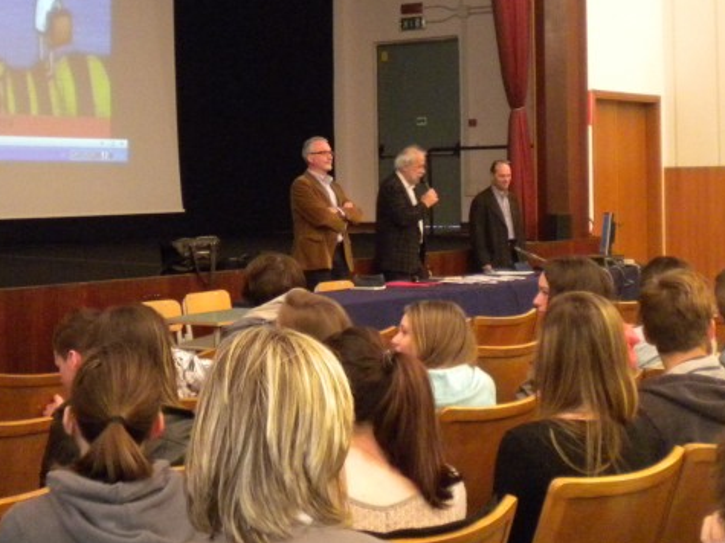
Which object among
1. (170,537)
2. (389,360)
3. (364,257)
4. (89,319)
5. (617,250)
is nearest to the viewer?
(170,537)

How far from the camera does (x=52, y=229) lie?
9.45m

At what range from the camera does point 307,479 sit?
138 cm

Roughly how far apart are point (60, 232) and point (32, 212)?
0.69 meters

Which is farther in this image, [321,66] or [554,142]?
[321,66]

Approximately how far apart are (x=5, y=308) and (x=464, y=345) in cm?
350

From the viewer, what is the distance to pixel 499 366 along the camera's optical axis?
13.6ft

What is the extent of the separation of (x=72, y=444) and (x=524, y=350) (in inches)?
85.9

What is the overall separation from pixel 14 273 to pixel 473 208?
3122mm

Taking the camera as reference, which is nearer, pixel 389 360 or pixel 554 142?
pixel 389 360

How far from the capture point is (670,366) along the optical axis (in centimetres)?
295

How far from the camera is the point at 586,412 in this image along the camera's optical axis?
8.03 ft

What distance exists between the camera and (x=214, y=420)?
1412 mm

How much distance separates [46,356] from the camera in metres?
6.22

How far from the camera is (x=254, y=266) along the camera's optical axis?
13.8ft

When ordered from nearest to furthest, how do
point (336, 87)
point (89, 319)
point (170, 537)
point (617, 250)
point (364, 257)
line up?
point (170, 537) < point (89, 319) < point (364, 257) < point (617, 250) < point (336, 87)

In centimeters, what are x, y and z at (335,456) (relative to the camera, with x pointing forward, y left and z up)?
(141, 3, -22)

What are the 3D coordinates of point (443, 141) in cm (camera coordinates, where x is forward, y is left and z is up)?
(1205, -82, 132)

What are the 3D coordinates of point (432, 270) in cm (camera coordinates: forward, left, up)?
(845, -50, 1)

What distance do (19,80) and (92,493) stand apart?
7294mm

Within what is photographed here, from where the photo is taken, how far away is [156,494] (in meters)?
1.82

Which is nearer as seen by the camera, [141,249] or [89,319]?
[89,319]

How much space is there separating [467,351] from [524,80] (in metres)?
6.70
